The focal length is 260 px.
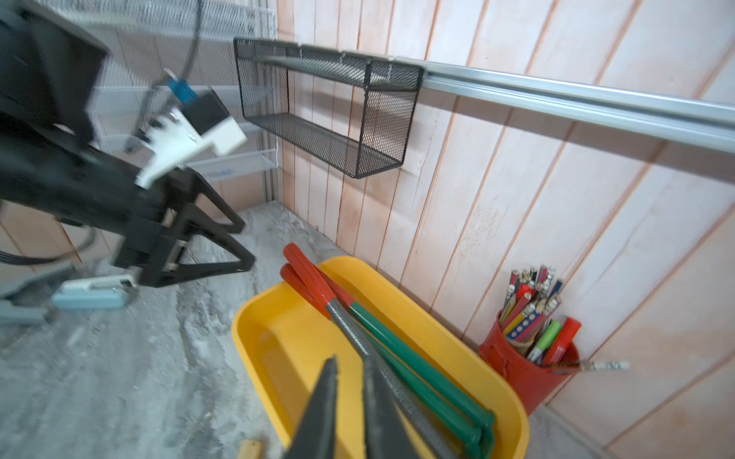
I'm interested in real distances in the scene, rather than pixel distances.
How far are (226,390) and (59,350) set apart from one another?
26.3cm

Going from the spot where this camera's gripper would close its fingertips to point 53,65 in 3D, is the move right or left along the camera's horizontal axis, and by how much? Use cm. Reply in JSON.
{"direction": "left", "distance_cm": 19.0}

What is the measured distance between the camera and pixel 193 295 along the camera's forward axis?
488mm

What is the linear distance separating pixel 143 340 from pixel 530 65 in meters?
0.651

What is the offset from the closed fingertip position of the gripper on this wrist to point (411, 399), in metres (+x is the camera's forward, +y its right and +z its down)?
(-0.023, 0.016, -0.005)

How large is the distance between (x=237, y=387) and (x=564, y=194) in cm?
50.1

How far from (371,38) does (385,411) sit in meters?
0.511

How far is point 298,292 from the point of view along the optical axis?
41.6cm

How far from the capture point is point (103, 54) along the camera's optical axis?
0.172 m

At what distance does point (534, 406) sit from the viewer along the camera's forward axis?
13.16 inches

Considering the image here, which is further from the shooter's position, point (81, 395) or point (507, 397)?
point (81, 395)

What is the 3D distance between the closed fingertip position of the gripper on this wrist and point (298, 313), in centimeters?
39.4

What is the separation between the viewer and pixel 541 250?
0.359 metres

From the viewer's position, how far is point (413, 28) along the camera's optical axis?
0.387 meters

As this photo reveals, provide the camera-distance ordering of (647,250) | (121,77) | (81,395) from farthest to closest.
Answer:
1. (121,77)
2. (81,395)
3. (647,250)

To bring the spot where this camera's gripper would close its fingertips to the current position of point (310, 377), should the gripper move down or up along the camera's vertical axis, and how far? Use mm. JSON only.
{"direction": "down", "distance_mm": 160}

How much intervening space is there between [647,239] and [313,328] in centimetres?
45.2

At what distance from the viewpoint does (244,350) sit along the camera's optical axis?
0.337 metres

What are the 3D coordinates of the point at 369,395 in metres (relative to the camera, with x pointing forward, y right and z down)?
(0.073, 0.005, 0.045)

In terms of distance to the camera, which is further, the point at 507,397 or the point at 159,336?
the point at 159,336

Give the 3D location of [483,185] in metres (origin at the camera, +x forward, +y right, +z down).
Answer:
(0.394, 0.201, -0.059)

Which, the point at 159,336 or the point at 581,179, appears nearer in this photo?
the point at 581,179

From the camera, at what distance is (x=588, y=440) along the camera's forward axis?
1.169ft

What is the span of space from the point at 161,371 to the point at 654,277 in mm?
632

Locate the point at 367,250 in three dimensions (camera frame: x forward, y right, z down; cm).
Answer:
(62.5, 3.6, 5.5)

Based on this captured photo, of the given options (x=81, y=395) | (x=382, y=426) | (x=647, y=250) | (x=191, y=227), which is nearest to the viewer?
(x=382, y=426)

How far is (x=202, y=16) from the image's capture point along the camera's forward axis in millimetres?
472
